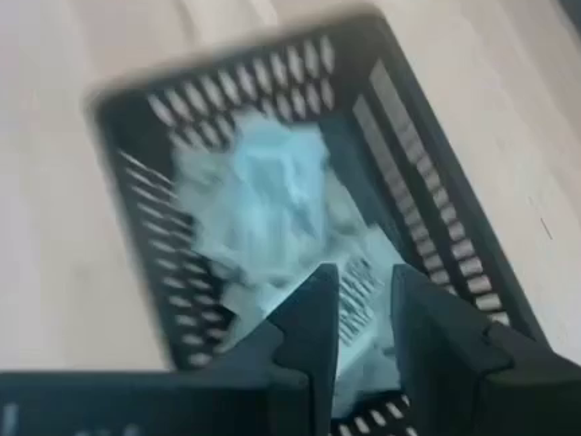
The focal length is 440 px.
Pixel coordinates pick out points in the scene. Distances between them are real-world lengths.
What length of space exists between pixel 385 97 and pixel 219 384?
0.158 metres

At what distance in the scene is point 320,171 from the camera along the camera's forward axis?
0.182 m

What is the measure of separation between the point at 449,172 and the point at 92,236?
0.506ft

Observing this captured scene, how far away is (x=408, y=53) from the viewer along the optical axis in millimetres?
221

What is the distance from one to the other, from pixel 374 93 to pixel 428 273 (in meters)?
0.079

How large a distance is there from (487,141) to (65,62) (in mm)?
211

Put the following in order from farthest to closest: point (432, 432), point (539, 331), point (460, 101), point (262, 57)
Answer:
1. point (460, 101)
2. point (262, 57)
3. point (539, 331)
4. point (432, 432)

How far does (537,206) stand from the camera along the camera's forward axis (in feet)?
0.656

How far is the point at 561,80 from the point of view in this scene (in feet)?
0.707

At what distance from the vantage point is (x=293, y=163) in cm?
17.5

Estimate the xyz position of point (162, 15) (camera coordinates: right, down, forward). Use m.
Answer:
(-0.065, -0.103, 0.228)

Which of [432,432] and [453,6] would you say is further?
[453,6]

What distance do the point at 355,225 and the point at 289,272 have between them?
3.5cm

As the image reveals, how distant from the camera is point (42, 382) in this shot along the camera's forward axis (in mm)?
35

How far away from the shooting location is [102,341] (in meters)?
0.190

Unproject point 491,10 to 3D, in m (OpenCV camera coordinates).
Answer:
(0.107, -0.110, 0.226)

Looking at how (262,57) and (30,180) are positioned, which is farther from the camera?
(30,180)

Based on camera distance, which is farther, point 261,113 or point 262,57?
point 261,113

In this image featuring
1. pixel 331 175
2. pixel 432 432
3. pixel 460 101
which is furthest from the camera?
pixel 460 101

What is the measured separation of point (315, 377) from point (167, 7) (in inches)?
8.71

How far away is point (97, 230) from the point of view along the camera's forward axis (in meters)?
0.201

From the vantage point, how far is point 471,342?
66mm

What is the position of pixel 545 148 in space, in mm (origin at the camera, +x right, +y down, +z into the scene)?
(125, -34, 207)
